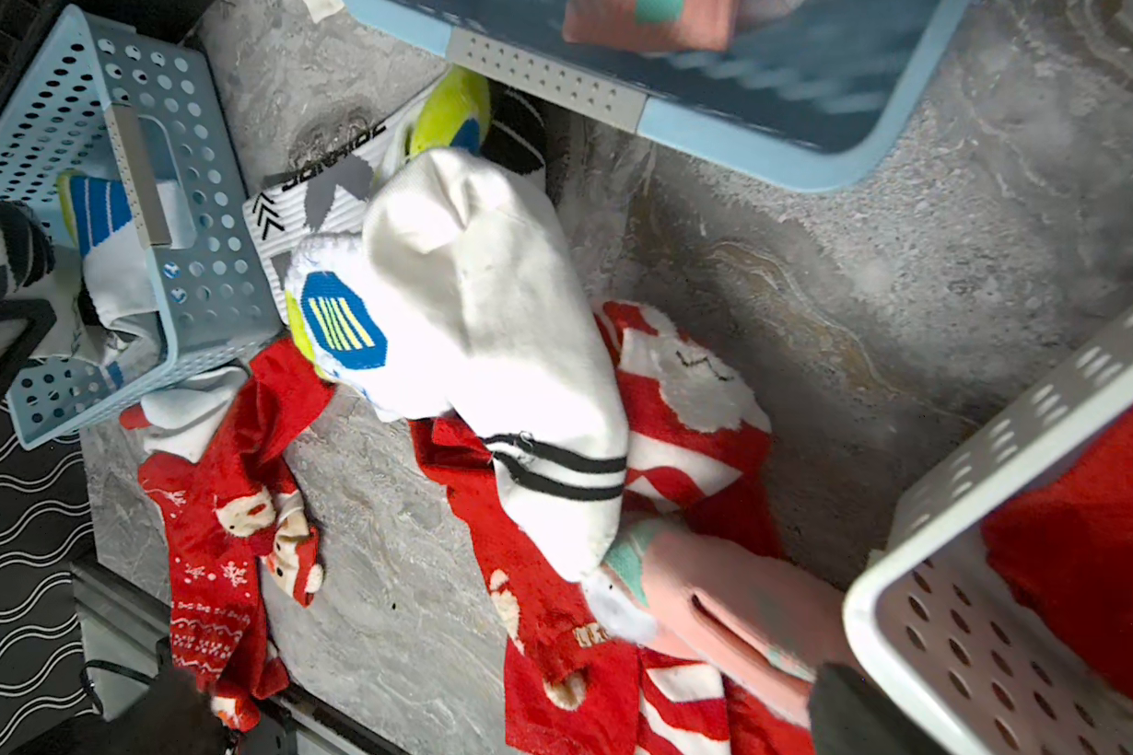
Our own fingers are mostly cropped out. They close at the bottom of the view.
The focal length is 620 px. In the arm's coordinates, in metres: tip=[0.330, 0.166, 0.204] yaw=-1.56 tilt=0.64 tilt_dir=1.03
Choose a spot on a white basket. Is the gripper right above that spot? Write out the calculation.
White basket: pixel (978, 654)
Where the gripper would land: (757, 437)
Error right in the image ≈ 0.071 m
Error up in the image ≈ -0.049 m
Image right, in the arm's axes = (cos(yaw), sin(yaw)) = (cos(-1.56), sin(-1.56)) = (0.011, -1.000)
Image up, in the arm's axes = (-sin(yaw), cos(yaw)) = (1.000, 0.011)
Move = error right × image right + error up × image up = 0.071 × (0.011, -1.000) + (-0.049) × (1.000, 0.011) = (-0.048, -0.072) m
Target = tip + move = (0.330, 0.166) + (-0.048, -0.072) = (0.282, 0.094) m
Length of the move = √((-0.048)² + (-0.072)²) = 0.087 m
Lined up (within 0.02 m)? 0.087 ≥ 0.02, so no
